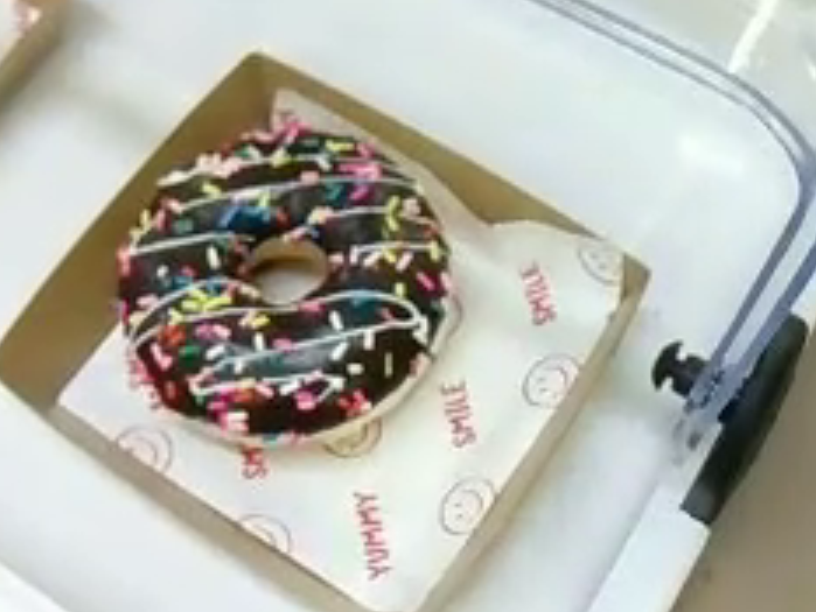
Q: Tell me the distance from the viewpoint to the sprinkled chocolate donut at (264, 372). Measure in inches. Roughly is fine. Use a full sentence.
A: From the viewpoint of this photo, the sprinkled chocolate donut at (264, 372) is 13 inches away.
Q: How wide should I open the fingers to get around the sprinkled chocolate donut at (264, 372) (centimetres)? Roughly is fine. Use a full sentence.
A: The width of the sprinkled chocolate donut at (264, 372) is 9 centimetres.
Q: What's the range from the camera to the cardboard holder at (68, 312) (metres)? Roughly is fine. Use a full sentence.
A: The cardboard holder at (68, 312) lies at roughly 0.35 metres from the camera.
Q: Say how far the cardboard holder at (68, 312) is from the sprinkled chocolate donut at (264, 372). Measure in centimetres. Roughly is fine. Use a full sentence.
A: A straight line from the cardboard holder at (68, 312) to the sprinkled chocolate donut at (264, 372) would be 7 centimetres long.
